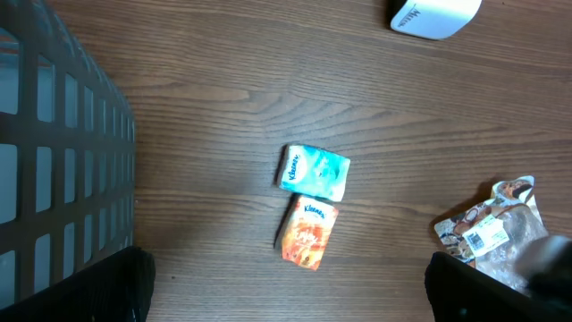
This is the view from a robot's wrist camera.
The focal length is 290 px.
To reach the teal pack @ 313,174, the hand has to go right.
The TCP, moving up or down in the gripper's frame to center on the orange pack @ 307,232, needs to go 5.7 inches down.
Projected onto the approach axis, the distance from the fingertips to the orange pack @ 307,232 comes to 7.5 inches.
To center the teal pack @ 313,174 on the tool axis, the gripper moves 1.1 inches right and 3.3 inches down.
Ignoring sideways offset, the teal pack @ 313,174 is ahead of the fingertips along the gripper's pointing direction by 8.5 inches.
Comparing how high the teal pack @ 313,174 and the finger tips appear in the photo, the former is higher.
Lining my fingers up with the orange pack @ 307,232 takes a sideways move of 0.9 inches right.
